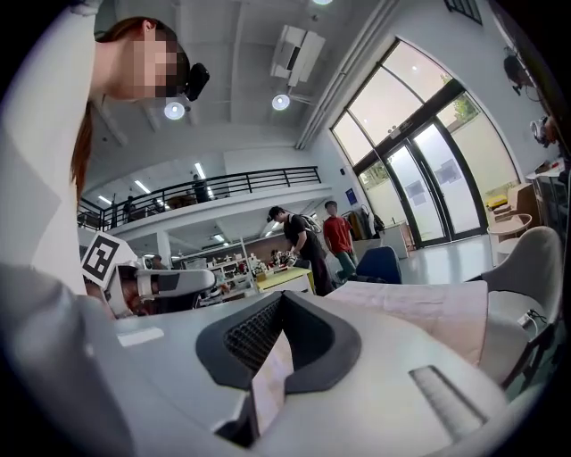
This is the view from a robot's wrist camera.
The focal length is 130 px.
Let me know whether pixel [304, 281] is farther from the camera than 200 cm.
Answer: no
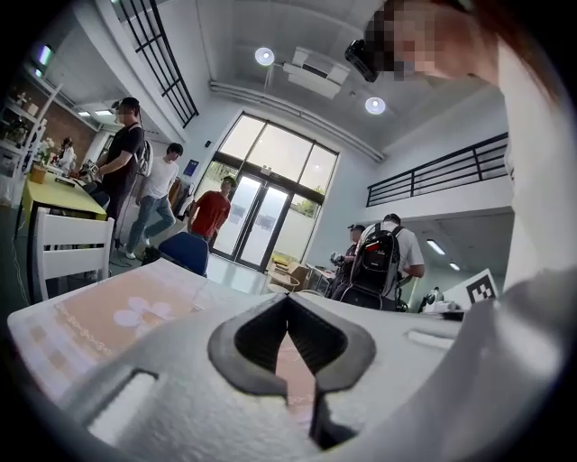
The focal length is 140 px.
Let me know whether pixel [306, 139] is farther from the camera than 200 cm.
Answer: yes
